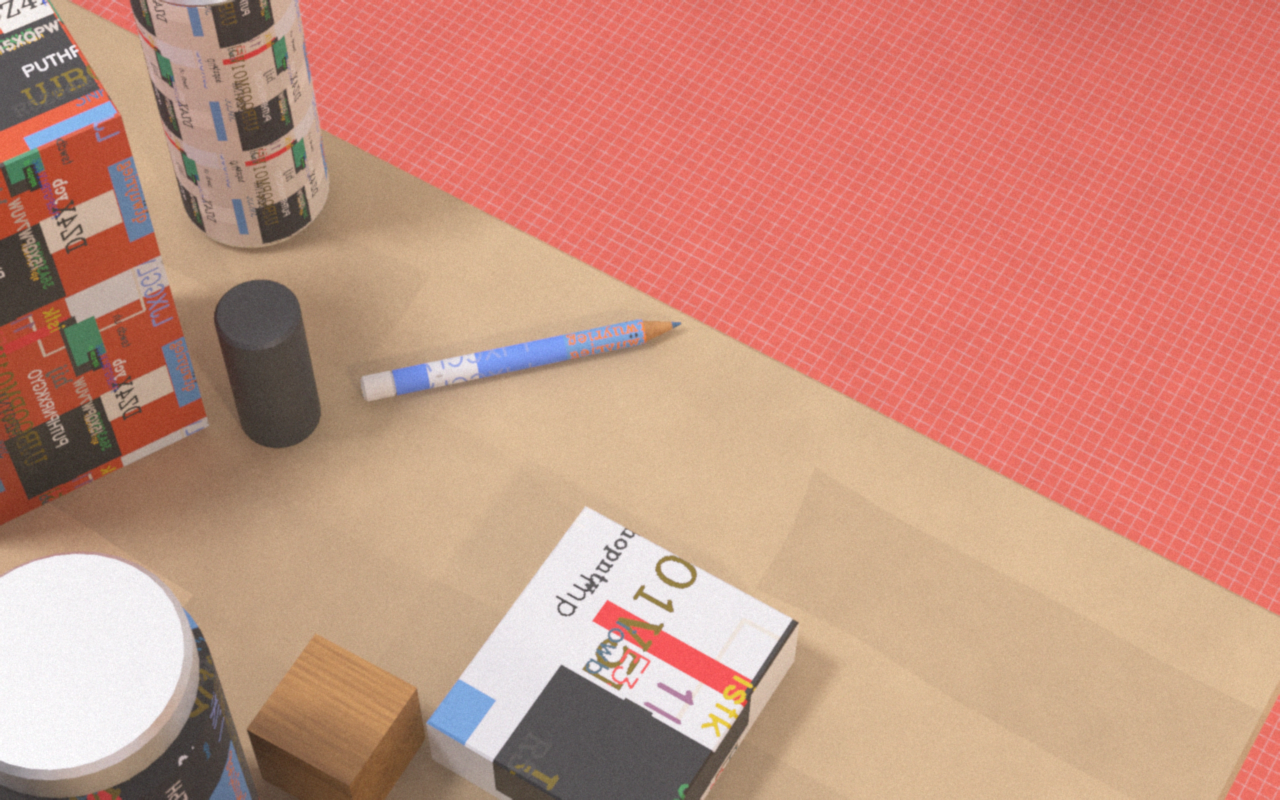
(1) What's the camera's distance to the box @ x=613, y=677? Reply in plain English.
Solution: Seen from the camera, the box @ x=613, y=677 lies at a depth of 71.1 cm.
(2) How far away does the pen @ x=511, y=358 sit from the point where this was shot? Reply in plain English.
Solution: The range from the camera to the pen @ x=511, y=358 is 79.8 cm.
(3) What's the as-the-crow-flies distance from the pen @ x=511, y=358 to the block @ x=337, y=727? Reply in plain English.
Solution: Straight-line distance, the pen @ x=511, y=358 to the block @ x=337, y=727: 16.1 cm.
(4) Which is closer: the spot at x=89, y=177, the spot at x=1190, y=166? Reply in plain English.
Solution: Comparing the spot at x=89, y=177 and the spot at x=1190, y=166, the smaller distance from the camera belongs to the spot at x=89, y=177.
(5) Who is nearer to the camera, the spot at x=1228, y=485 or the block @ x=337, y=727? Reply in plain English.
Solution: Comparing the spot at x=1228, y=485 and the block @ x=337, y=727, the smaller distance from the camera belongs to the block @ x=337, y=727.
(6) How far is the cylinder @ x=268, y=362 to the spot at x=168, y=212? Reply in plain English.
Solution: As the crow flies, the cylinder @ x=268, y=362 to the spot at x=168, y=212 is 12.4 cm.
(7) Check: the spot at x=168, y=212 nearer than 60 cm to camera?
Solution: No.
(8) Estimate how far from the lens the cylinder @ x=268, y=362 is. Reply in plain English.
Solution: In camera coordinates, the cylinder @ x=268, y=362 has a depth of 74.3 cm.
